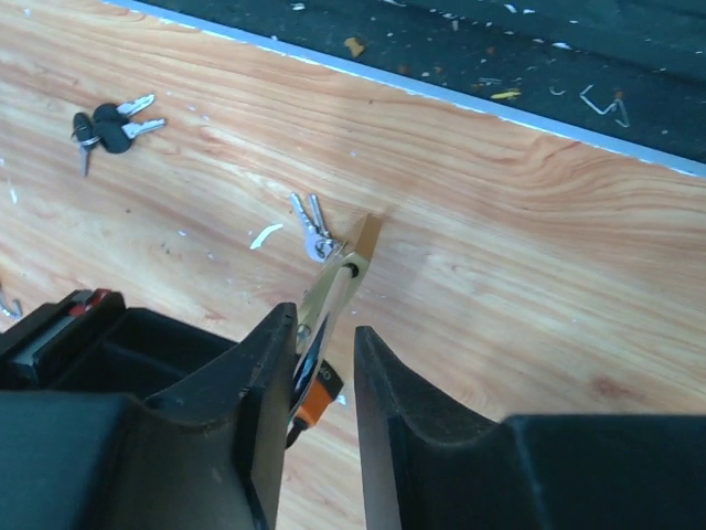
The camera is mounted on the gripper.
Which one's further back, the surface at x=400, y=173 or the surface at x=139, y=356?
a) the surface at x=400, y=173 b) the surface at x=139, y=356

a

Given the surface at x=300, y=453 and the surface at x=79, y=41, return the one closer to the camera.
a) the surface at x=79, y=41 b) the surface at x=300, y=453

a

At what distance from the camera does the surface at x=415, y=244 appear?
a) 13 cm b) 26 cm

b

I wonder if the surface at x=697, y=88 is further away from the camera than the surface at x=23, y=239.
a) No b) Yes

a

The surface at x=415, y=244 is how far from the surface at x=300, y=453?
a) 37 cm b) 25 cm c) 57 cm d) 16 cm

b

Tell me the distance between the surface at x=139, y=356 and the surface at x=400, y=173.
a) 88 cm b) 15 cm c) 48 cm d) 27 cm

b

